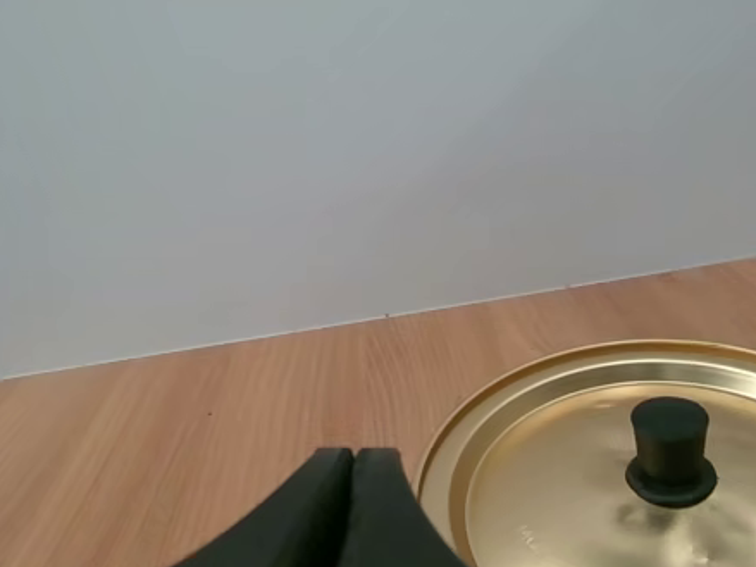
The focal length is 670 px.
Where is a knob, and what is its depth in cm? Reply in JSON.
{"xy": [670, 452], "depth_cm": 20.2}
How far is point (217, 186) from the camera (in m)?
0.452
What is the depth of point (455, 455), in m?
0.246
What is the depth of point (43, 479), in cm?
38.5
